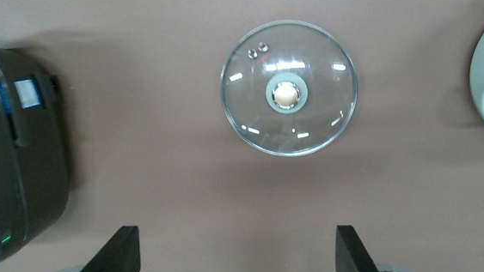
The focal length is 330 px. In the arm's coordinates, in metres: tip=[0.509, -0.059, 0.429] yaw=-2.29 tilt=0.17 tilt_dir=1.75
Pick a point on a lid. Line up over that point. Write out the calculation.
Lid: at (290, 87)
Spot straight below the gripper: (279, 92)
Offset right in the image: about 0.017 m
Offset up in the image: about 0.008 m
Image right, in the arm's axes = (cos(yaw), sin(yaw)) = (cos(-2.29), sin(-2.29)) = (-0.659, -0.752)
Image up, in the arm's axes = (-sin(yaw), cos(yaw)) = (0.752, -0.659)
Move = offset right * image right + offset up * image up = 0.017 * (-0.659, -0.752) + 0.008 * (0.752, -0.659) = (-0.005, -0.018) m
Target = tip + move = (0.509, -0.059) + (-0.005, -0.018) = (0.504, -0.077) m
Distance to move = sqrt((-0.005)^2 + (-0.018)^2) = 0.019 m
Lined up to begin with (within 0.02 m)? 0.019 < 0.02, so yes
